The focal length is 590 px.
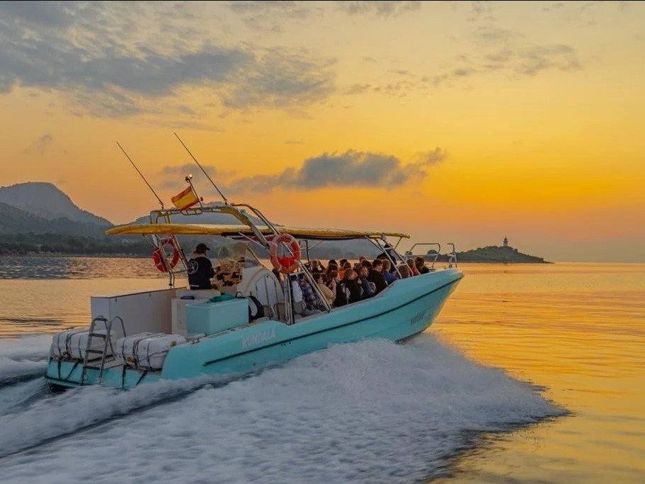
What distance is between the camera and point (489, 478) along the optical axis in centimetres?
533

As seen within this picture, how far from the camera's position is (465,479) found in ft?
17.4

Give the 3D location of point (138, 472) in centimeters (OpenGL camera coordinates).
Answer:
(-161, -201, -518)

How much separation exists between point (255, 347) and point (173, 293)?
208 centimetres

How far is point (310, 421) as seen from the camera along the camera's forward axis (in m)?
6.68

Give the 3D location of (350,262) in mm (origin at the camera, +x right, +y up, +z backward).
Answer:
(577, -431, -12331)

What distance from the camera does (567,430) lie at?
6.98 meters

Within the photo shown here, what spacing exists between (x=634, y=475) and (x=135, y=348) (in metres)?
5.78

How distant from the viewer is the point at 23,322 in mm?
16785

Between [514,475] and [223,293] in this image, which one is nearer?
[514,475]

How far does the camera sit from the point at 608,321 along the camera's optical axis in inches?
757

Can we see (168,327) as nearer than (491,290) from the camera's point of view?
Yes

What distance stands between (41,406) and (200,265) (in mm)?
3213

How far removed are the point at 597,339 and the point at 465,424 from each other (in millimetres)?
9889

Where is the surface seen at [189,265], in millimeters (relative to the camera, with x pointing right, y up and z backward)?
(-2197, -387, -9764)

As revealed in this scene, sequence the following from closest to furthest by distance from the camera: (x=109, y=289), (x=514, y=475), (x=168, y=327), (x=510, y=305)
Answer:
(x=514, y=475) < (x=168, y=327) < (x=510, y=305) < (x=109, y=289)

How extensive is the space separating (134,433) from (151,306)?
10.8 feet

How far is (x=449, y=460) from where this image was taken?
5754mm

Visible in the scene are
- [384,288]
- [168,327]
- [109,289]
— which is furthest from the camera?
[109,289]

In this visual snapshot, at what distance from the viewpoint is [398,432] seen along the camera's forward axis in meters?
6.45

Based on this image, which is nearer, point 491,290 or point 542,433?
point 542,433

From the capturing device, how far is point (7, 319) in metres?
17.6

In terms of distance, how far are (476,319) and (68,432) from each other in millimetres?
15209
